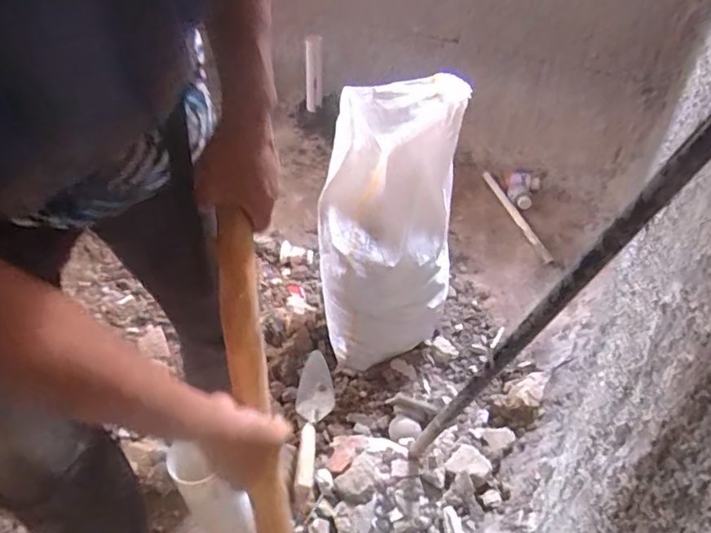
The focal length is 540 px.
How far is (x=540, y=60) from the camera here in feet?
4.960

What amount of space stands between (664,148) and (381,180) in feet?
1.843

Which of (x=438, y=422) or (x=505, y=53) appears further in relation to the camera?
(x=505, y=53)

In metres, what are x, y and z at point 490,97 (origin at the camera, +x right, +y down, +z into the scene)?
(0.409, -0.513, 1.623)

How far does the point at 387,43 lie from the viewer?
168.3 centimetres

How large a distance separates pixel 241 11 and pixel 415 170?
0.610 m

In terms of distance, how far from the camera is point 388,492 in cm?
97.3

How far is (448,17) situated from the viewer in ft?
5.131

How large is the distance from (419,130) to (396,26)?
781 millimetres

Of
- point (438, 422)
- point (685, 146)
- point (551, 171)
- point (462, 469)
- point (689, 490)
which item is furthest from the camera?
point (551, 171)

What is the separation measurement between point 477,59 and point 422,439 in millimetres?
1140

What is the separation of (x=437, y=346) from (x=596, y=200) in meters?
0.730

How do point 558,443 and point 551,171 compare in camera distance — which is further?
point 551,171

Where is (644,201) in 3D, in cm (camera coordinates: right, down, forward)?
(25.0, -5.6, 46.4)

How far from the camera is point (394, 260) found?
102.6cm

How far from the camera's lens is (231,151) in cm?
51.5

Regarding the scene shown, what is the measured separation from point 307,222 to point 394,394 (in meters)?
0.659

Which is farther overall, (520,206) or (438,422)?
(520,206)

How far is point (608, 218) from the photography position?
1.526 metres

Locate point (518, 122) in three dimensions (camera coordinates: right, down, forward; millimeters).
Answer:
(495, -438, 1632)

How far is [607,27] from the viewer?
4.534 feet

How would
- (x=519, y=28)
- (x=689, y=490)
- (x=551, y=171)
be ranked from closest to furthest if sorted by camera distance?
1. (x=689, y=490)
2. (x=519, y=28)
3. (x=551, y=171)

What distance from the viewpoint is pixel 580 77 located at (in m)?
1.498
